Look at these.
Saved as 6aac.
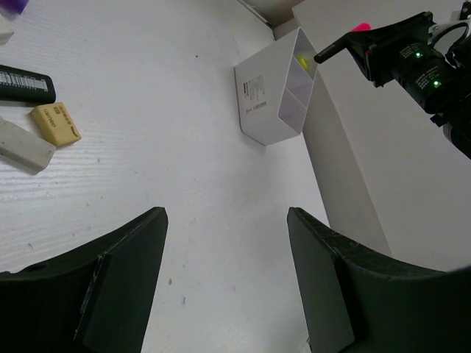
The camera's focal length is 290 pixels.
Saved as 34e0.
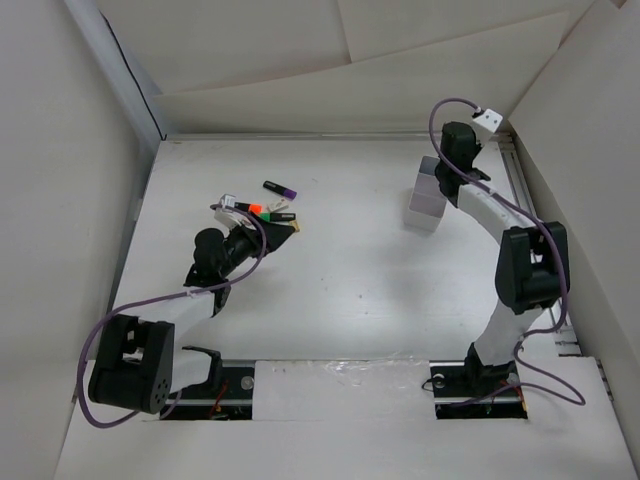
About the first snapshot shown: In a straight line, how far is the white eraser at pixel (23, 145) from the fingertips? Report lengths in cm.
15.9
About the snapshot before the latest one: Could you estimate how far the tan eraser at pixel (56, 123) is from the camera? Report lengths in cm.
22.2
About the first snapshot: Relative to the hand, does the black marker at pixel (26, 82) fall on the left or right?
left
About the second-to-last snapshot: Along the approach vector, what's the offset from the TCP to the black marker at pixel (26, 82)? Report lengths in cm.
10.8
